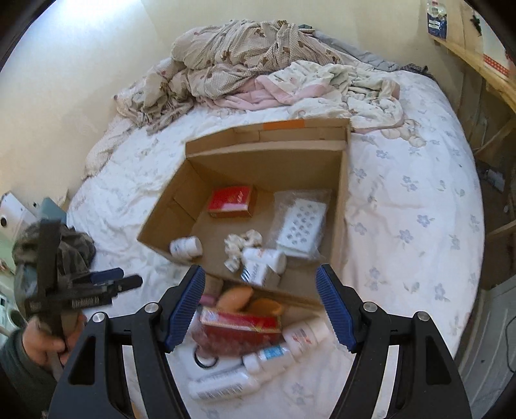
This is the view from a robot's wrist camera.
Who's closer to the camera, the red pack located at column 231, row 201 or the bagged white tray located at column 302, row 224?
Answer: The bagged white tray.
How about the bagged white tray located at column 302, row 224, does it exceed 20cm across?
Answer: No.
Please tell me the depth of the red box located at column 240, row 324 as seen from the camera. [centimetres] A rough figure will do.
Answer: 19cm.
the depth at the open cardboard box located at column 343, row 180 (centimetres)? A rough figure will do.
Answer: 21cm.
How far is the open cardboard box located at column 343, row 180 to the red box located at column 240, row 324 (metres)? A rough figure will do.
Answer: 0.20m.
